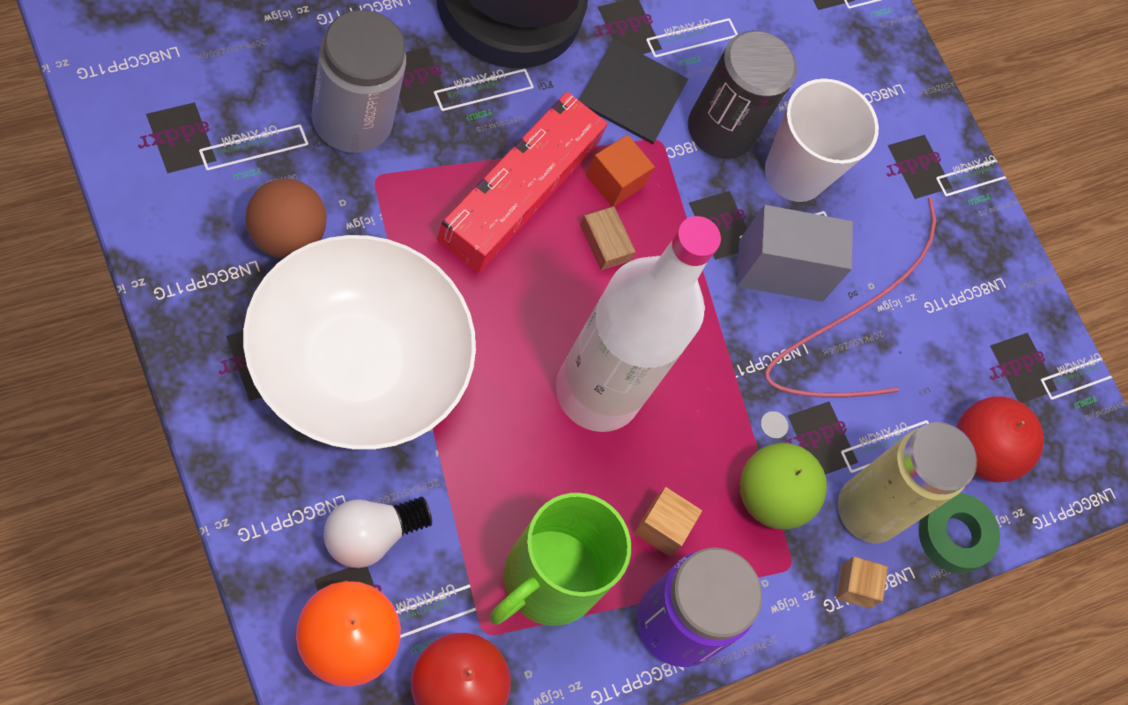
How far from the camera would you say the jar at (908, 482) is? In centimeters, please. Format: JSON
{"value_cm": 123}
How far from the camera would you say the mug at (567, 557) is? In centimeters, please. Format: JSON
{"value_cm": 129}
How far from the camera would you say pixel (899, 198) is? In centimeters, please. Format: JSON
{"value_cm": 149}
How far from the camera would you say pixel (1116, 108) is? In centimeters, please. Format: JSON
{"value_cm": 280}
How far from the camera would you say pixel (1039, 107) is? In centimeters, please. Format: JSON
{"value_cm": 277}
